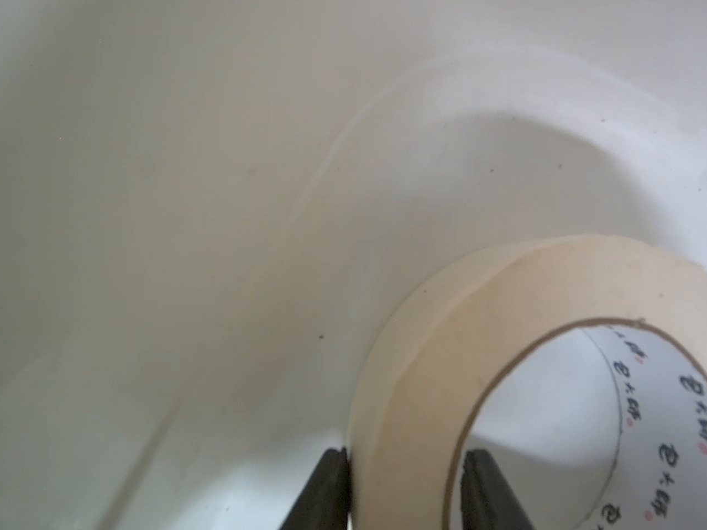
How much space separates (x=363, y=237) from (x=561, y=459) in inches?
3.72

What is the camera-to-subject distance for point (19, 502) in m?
0.10

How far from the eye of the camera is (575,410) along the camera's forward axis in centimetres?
11.5

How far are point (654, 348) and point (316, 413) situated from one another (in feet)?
0.31

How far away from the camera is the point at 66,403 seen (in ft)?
0.35

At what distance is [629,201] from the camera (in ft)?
0.38

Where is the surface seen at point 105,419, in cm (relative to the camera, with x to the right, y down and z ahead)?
(-6.2, 3.7, 10.6)

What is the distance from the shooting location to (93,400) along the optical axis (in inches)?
4.17

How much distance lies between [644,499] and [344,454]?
0.299 ft

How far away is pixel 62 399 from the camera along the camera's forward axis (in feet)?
0.34

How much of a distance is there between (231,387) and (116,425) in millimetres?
29

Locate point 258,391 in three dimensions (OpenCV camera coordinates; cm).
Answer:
(-2.5, 3.2, 10.8)

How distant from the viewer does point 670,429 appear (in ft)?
0.31

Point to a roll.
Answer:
(569, 284)

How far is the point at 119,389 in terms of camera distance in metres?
0.11

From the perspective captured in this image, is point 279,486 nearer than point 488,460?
No

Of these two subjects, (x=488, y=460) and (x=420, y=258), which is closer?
(x=488, y=460)
